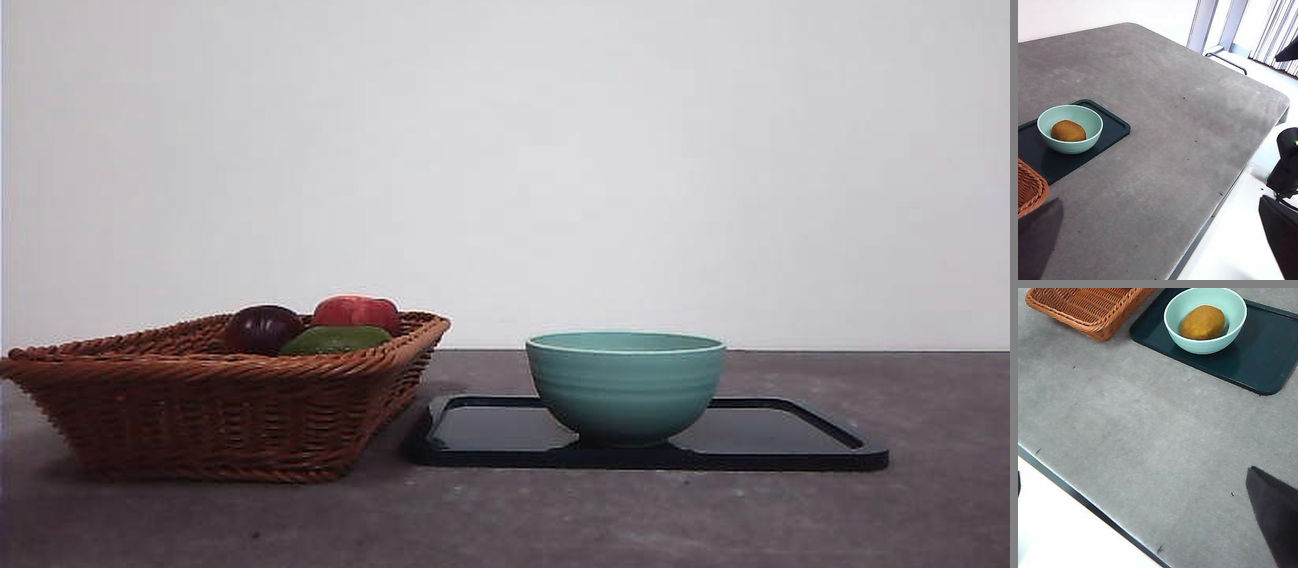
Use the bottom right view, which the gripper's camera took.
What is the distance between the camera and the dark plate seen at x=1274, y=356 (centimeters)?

Roughly 46.0 cm from the viewpoint.

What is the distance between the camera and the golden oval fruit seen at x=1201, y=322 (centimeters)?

Roughly 46.0 cm from the viewpoint.

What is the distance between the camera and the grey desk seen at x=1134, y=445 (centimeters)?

Roughly 42.6 cm from the viewpoint.

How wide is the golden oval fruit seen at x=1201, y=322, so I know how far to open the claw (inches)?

I'd say 2.6 in.

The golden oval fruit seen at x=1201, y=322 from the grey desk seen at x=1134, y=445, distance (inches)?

Roughly 8.2 in.

